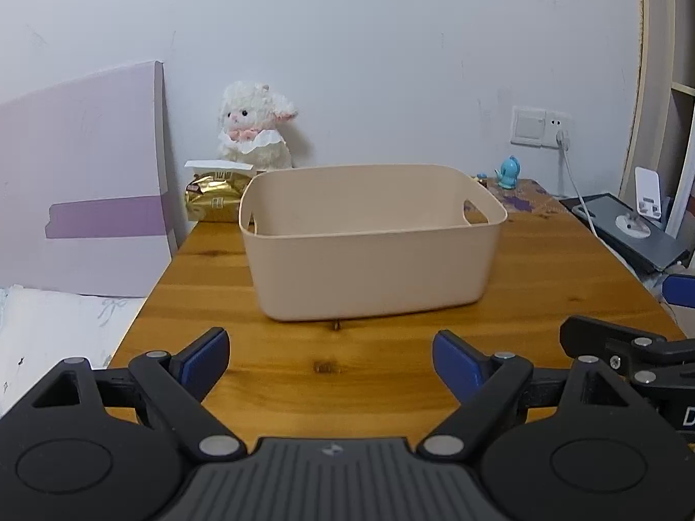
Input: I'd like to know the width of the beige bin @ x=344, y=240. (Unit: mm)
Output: It's about 263mm across.
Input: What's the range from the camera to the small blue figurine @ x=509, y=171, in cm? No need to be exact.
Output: I'd estimate 76cm.
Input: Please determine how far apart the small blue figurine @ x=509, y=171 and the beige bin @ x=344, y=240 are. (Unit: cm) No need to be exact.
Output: ~57cm
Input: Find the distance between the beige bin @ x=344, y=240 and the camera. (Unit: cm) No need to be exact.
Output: 36cm.
